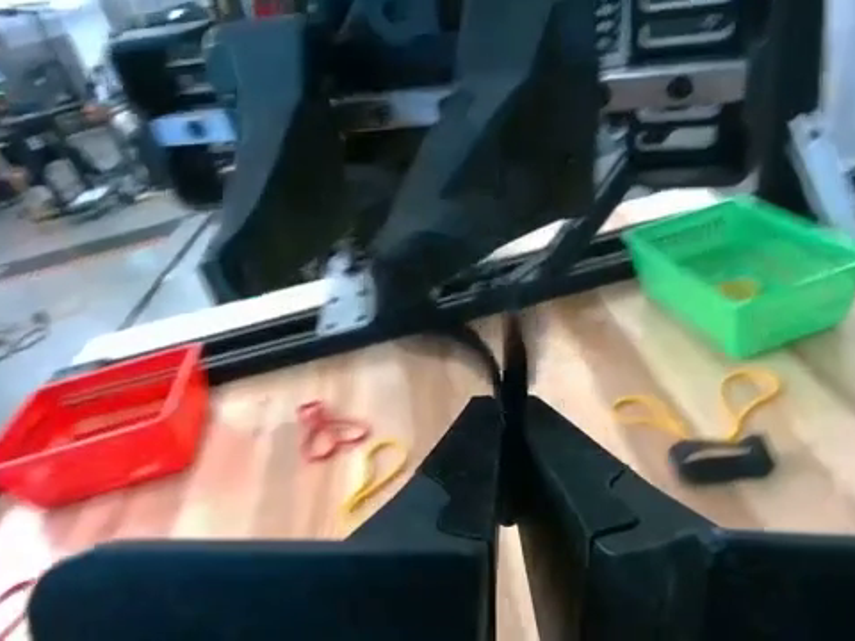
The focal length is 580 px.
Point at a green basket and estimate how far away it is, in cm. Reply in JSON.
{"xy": [754, 275], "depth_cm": 48.8}
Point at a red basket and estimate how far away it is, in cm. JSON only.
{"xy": [123, 435], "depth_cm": 41.7}
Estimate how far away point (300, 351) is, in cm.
54.7
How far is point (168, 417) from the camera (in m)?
0.421
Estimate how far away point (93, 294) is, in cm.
356.8
